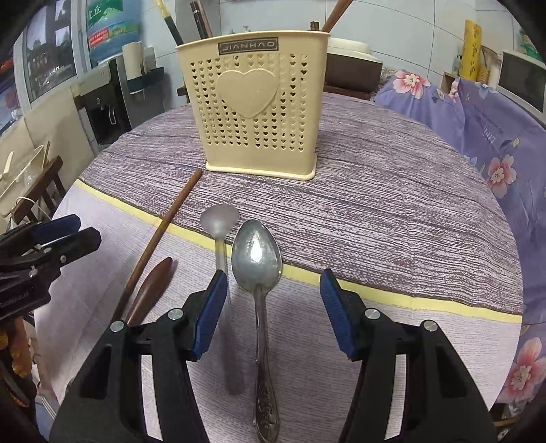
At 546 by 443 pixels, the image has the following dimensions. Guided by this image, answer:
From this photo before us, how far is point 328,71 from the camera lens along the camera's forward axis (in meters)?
0.565

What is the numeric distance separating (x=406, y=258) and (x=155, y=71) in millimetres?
1038

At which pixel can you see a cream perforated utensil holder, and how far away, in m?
[259,109], 0.175 m

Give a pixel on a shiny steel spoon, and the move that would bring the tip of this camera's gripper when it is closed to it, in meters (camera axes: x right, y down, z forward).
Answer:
(258, 266), offset (-0.012, -0.005, 0.013)

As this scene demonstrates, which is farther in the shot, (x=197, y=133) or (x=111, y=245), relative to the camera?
(x=197, y=133)

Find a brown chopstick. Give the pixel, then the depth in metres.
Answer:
(163, 222), 0.185 metres

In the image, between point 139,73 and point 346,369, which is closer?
point 346,369

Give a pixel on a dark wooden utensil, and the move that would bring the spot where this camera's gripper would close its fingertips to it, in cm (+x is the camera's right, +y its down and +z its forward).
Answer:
[153, 290], offset (-9.1, 1.6, 0.4)

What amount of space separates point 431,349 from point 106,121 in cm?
119.0

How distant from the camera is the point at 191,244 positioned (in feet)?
0.566

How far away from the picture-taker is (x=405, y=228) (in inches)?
6.97

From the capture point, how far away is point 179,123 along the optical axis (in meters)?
0.373

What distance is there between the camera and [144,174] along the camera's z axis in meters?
0.253

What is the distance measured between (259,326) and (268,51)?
8.13 inches

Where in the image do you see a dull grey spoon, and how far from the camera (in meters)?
(220, 232), 0.177 meters

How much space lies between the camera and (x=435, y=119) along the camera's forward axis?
1.623 feet

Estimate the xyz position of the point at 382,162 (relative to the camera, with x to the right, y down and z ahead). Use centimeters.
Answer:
(15.1, -8.1, 25.5)

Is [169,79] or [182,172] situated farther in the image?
[169,79]

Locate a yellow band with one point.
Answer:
(409,300)

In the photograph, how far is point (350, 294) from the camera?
8.9cm

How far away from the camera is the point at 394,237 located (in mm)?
171

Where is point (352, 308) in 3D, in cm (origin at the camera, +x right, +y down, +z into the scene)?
(3.3, 3.8, 7.9)

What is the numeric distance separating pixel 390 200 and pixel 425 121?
1.911 ft
